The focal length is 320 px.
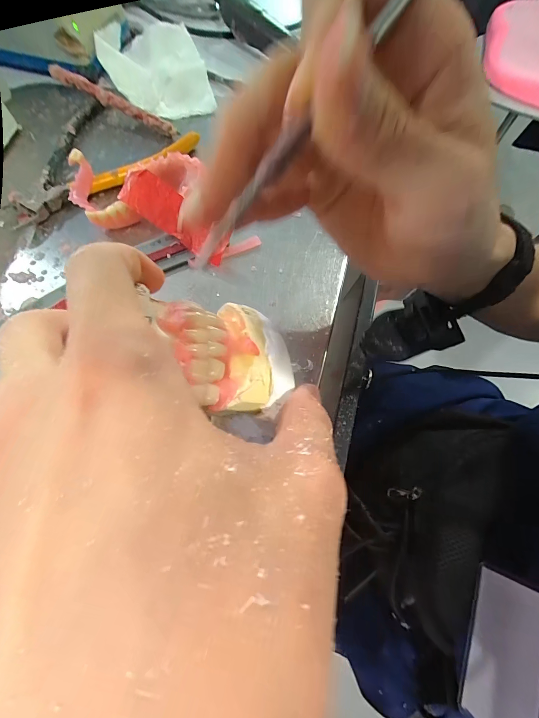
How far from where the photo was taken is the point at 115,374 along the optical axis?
0.065 meters

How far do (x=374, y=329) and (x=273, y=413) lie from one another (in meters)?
0.115

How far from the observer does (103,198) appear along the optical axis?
0.237 meters

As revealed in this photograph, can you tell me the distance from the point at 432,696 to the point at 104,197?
20.38 inches

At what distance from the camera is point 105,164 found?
9.96 inches

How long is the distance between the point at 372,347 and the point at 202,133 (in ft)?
0.798

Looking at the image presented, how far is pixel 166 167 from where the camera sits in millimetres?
229

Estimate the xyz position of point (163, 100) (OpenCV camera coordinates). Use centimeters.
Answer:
(-9.0, -22.1, 27.4)

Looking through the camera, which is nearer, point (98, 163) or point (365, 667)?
point (98, 163)

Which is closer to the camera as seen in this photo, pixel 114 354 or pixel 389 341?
pixel 114 354

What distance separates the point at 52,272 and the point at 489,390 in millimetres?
527

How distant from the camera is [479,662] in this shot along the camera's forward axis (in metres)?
0.238

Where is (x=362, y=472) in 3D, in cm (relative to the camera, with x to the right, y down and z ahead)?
(11.9, 14.5, 40.8)

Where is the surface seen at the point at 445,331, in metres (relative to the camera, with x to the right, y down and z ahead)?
(0.105, -0.016, 0.192)

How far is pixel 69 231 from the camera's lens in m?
0.222

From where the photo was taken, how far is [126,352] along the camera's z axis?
0.224 ft

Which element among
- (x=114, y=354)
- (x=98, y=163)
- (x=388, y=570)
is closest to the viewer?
(x=114, y=354)

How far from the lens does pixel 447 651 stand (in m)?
0.289

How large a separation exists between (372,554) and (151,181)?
1.229 feet

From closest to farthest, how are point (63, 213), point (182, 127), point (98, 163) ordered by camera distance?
point (63, 213)
point (98, 163)
point (182, 127)

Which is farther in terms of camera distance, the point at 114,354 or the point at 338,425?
the point at 338,425

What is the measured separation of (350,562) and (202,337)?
31.1cm

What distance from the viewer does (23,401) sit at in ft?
0.230
